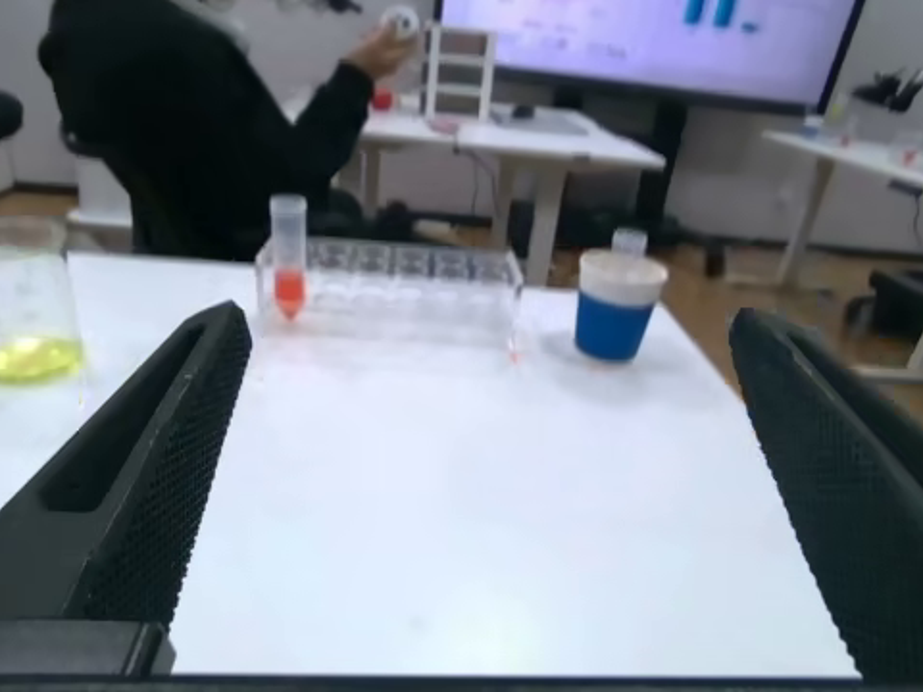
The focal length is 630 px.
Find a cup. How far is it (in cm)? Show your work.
Location: (625, 277)
Edges: (606, 361), (627, 255)
Apparent span = sqrt((627 - 606)**2 + (361 - 255)**2) = 108 px
Physical span ~ 10.0 cm
Distance from the camera = focal length * physical span / apparent span = 630 * 10.0 / 108 = 58.3 cm
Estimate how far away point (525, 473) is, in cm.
43.1
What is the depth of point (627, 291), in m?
0.534
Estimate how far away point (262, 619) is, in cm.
30.8
